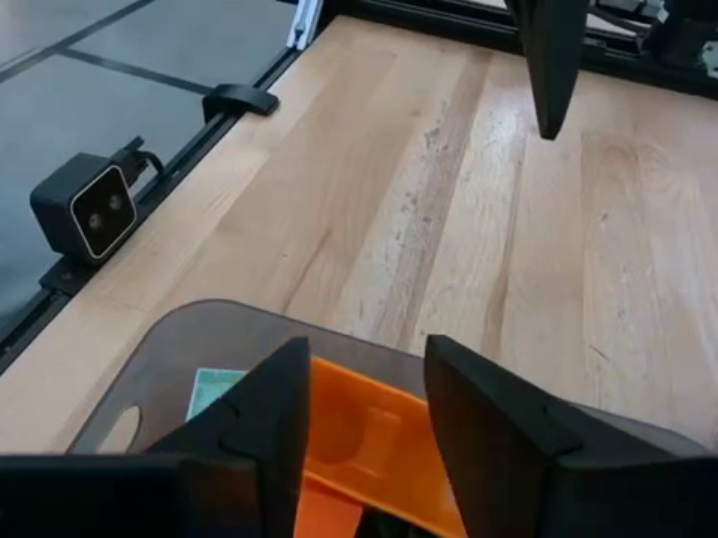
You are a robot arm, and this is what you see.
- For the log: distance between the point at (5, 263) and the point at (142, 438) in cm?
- 53.9cm.
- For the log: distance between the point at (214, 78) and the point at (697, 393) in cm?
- 212.6cm.
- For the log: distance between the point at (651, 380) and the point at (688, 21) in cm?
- 40.9cm.
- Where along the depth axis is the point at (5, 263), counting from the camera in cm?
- 56.0cm.
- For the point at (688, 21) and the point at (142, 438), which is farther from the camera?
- The point at (688, 21).
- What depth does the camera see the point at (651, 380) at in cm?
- 27.8cm.
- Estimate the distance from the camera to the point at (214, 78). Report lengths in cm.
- 203.4cm.
